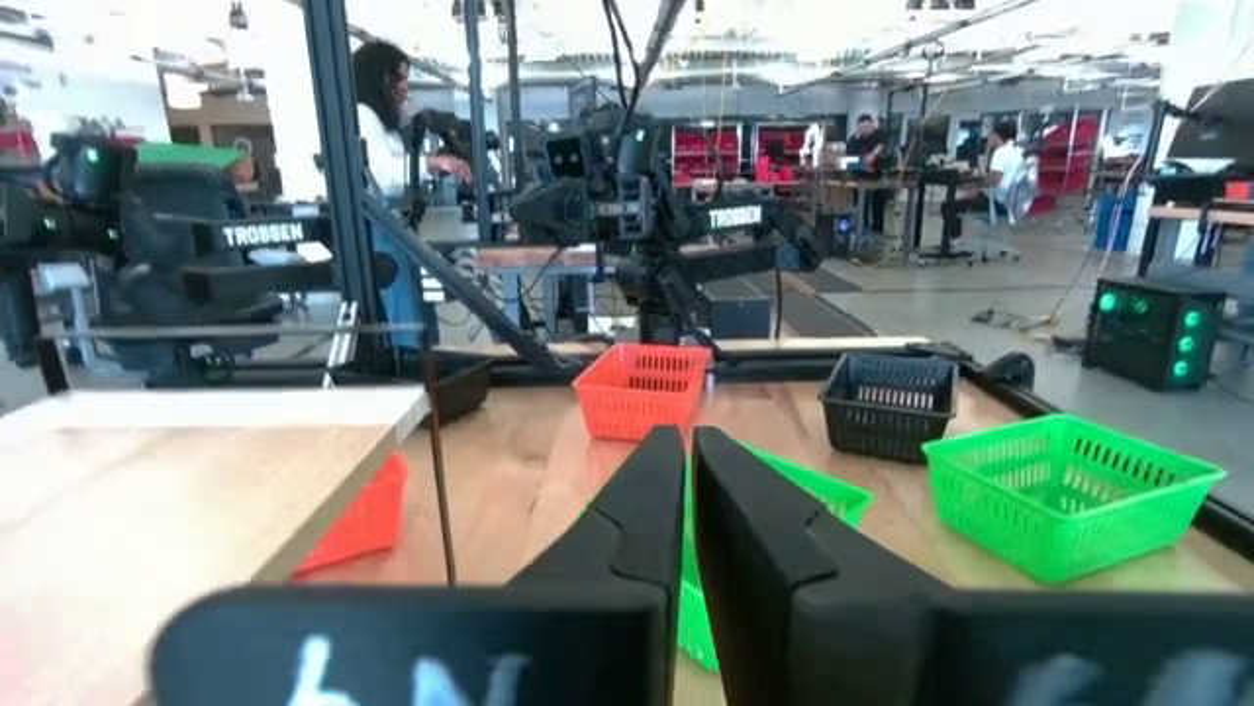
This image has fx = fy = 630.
Input: Width across the green basket @ [1068, 497], please. Give it in cm.
Output: Roughly 17.4 cm
Input: Find the distance between the green basket @ [1068, 497] and the camera. Give it in cm.
Output: Roughly 49.4 cm
Input: Could you estimate how far the orange basket @ [363, 532] is from the camera (cm)?
Output: Roughly 45.3 cm
